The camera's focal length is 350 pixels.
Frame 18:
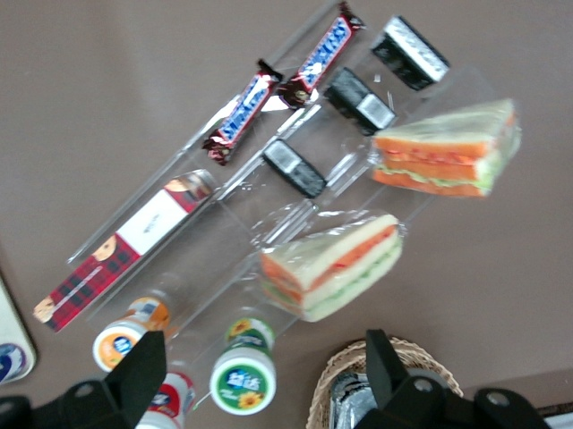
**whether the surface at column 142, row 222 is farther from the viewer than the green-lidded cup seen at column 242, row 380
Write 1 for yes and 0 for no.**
1

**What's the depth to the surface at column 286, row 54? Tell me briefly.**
Looks like 47.0 cm.

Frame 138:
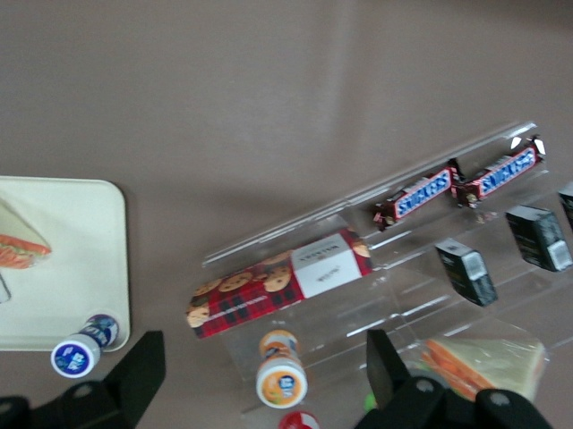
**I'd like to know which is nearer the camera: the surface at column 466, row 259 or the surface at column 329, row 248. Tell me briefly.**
Pretty sure it's the surface at column 466, row 259.

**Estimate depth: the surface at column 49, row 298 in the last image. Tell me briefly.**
Looks like 52.1 cm.

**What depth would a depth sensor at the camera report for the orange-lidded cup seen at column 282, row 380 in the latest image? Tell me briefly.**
It's 37.5 cm away.

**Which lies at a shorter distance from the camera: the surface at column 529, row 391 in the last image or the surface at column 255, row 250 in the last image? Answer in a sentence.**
It's the surface at column 529, row 391 in the last image.

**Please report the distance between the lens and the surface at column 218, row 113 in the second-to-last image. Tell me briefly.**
48.0 cm or so.

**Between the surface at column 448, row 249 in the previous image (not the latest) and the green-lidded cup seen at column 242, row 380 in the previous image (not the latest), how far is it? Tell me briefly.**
That's roughly 37.1 cm.

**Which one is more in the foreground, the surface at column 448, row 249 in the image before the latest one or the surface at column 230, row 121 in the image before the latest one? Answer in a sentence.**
The surface at column 230, row 121 in the image before the latest one is in front.

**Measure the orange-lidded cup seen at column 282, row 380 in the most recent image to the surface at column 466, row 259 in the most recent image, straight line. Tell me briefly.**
It's about 24.8 cm.

